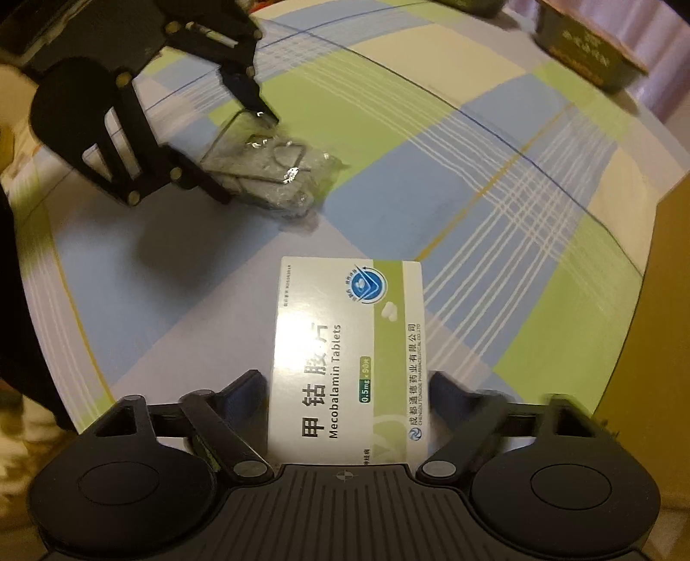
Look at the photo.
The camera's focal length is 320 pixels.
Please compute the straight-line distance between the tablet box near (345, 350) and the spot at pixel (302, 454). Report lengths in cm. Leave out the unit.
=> 4.6
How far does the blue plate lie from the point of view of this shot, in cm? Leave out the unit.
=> can't see any blue plate
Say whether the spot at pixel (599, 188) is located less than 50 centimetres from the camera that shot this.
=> yes
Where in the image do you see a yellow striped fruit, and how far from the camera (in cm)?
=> yellow striped fruit not visible
